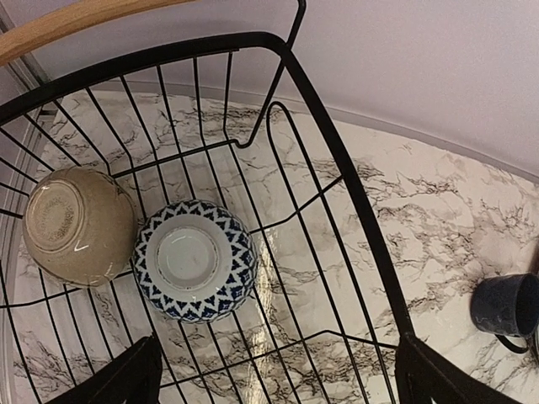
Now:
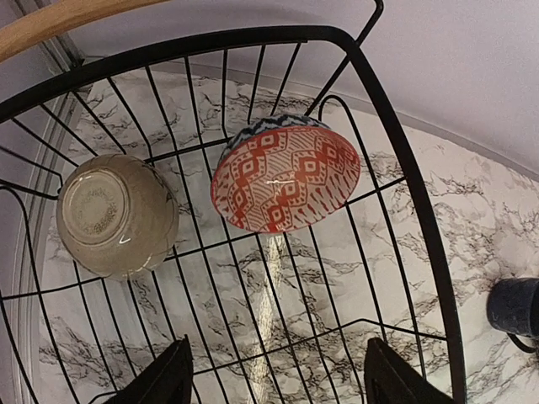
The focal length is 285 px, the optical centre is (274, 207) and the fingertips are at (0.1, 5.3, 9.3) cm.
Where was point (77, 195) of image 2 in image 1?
[39, 205]
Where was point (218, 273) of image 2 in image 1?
[175, 286]
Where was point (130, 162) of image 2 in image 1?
[85, 173]
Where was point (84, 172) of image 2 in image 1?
[44, 184]
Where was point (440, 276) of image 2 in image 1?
[389, 283]
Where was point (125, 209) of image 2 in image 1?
[80, 216]
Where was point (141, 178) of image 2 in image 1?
[95, 187]
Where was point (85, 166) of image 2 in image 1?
[45, 179]
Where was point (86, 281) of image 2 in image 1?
[52, 296]
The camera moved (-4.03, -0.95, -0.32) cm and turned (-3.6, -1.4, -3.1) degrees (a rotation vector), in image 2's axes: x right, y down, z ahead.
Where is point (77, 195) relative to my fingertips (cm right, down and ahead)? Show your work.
Same point in image 1: (39, 205)
Lens distortion: too large to triangulate
Depth by eye: about 18.1 cm
Right of the camera: about -15.0 cm
Down from the camera: about -0.9 cm
From the fingertips = (right, down, depth) - fingertips = (-15.0, -0.9, 18.1) - (0.1, 5.3, 9.3) = (-15.1, -6.2, 8.8) cm
Is that point where the fingertips would close? no
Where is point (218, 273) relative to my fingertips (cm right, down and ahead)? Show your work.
Same point in image 1: (175, 286)
Lens distortion: too large to triangulate
Depth by eye: about 27.7 cm
Right of the camera: about -5.7 cm
Down from the camera: about 6.6 cm
From the fingertips = (right, down, depth) - fingertips = (-5.7, 6.6, 27.7) - (0.1, 5.3, 9.3) = (-5.8, 1.3, 18.4) cm
Is that point where the fingertips would close? no
